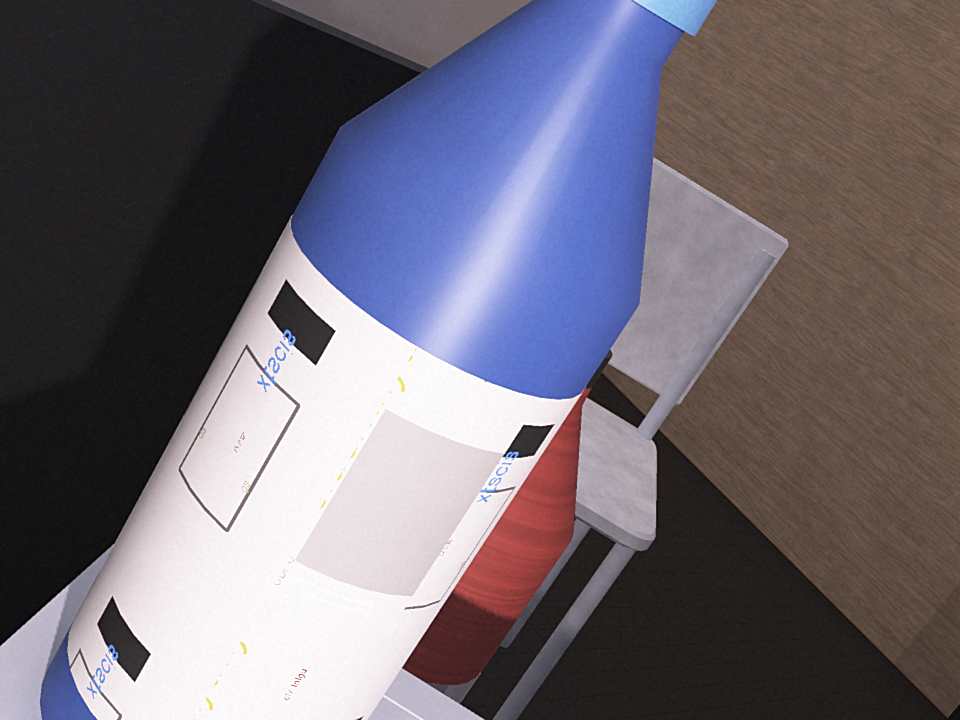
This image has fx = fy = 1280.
The depth of pixel (x=271, y=504) is 0.23 meters.
Judging by eye, pixel (x=99, y=190) is 0.59 meters from the camera.
Pixel (x=574, y=537) lies at roughly 2.15 meters from the camera.
